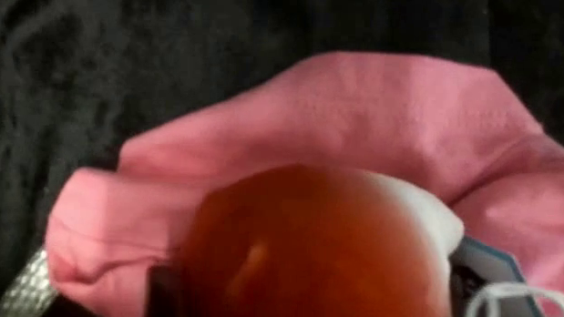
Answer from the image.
Given 0.097 m, is the toy located at (312, 274) nearer the camera than that? No.
I'd like the distance from the camera to the spot at (48, 72). (Unit: meters) No need to be exact. The photo places the spot at (48, 72) at a depth of 0.19 m.
Estimate how far from the lens the spot at (144, 175) is. (Unit: meters) No need to be exact. In this image, the depth of the spot at (144, 175) is roughly 0.18 m.
What's the distance to the spot at (538, 57) from the camera position (meters)? No need to be exact. Seen from the camera, the spot at (538, 57) lies at a depth of 0.20 m.
